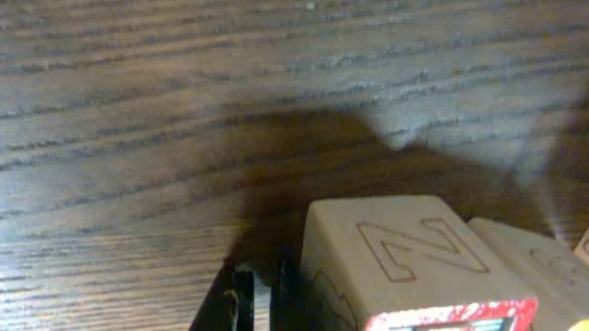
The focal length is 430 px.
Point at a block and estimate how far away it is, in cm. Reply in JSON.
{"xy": [428, 307], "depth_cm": 6.7}
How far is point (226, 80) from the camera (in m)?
0.077
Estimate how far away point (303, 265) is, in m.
0.090
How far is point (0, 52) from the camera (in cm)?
6.9
